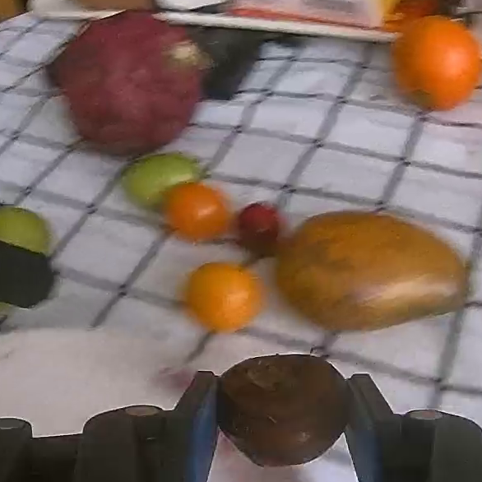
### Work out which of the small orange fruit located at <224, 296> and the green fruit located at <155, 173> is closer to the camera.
In the depth comparison of the small orange fruit located at <224, 296> and the green fruit located at <155, 173>, the closer one is the small orange fruit.

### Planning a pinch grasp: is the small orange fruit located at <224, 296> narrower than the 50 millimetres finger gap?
Yep.

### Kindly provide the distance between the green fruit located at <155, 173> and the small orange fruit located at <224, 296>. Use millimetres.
From the green fruit located at <155, 173> to the small orange fruit located at <224, 296> it is 84 millimetres.

